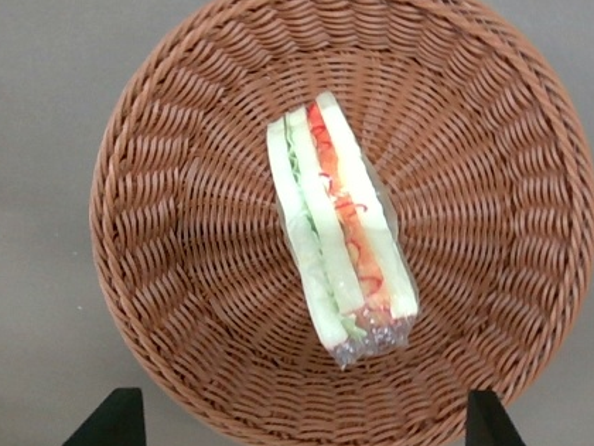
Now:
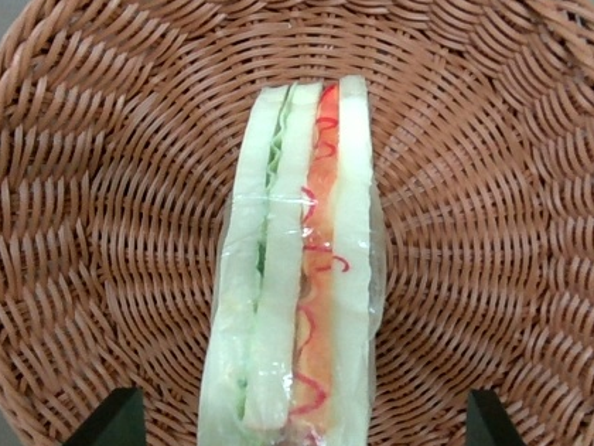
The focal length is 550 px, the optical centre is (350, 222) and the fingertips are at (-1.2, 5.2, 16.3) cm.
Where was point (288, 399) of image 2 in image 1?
[361, 291]
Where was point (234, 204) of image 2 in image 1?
[281, 201]
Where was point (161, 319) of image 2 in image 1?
[258, 309]
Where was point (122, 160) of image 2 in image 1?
[191, 211]
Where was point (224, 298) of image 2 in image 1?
[299, 253]
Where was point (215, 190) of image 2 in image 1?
[261, 205]
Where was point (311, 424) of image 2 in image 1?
[380, 298]
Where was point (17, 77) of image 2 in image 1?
[114, 179]
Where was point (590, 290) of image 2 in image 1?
[542, 232]
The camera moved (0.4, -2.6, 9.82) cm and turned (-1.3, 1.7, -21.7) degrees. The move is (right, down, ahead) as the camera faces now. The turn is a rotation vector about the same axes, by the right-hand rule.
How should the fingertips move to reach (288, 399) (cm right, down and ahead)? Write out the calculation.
In image 1: (361, 291)
Lens distortion: small
Without the rotation = (361, 291) rotated by (1.3, -1.7, 21.7) degrees = (321, 275)
Parallax in y = 275 - 399 = -124 px
Pixels from centre = 275 - 222 = 53 px
Depth = (focal length * move down - pixels from centre * move ahead) / parallax = (550 * (-2.6) - 53 * 9.82) / (-124) = (-1430 - 520.46) / (-124) = -1950.46 / (-124) = 15.7 cm
Right of the camera = (x - centre x) * depth / focal length = (288 - 350) * 15.7 / 550 = -1.8 cm
Down from the camera = (y - centre y) * depth / focal length = (399 - 222) * 15.7 / 550 = 5.1 cm
From the fingertips = (right, down, depth) - fingertips = (-1.8, 5.1, 15.7) - (-1.2, 5.2, 16.3) = (-0.6, -0.1, -0.6) cm
Between the fingers? yes
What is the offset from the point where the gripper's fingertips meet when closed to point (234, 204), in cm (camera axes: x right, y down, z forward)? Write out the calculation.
In image 1: (281, 201)
Lens distortion: small
Without the rotation = (281, 201) rotated by (1.3, -1.7, 21.7) degrees = (280, 161)
Parallax in x = 280 - 234 = 46 px
Pixels from centre = 280 - 350 = -70 px
Depth = (focal length * move right - pixels from centre * move ahead) / parallax = (550 * 0.4 - (-70) * 9.82) / 46 = (220 - (-687.4)) / 46 = 907.4 / 46 = 19.7 cm
Right of the camera = (x - centre x) * depth / focal length = (234 - 350) * 19.7 / 550 = -4.2 cm
Down from the camera = (y - centre y) * depth / focal length = (204 - 222) * 19.7 / 550 = -0.6 cm
From the fingertips = (right, down, depth) - fingertips = (-4.2, -0.6, 19.7) - (-1.2, 5.2, 16.3) = (-3.0, -5.8, 3.4) cm
Between the fingers? no
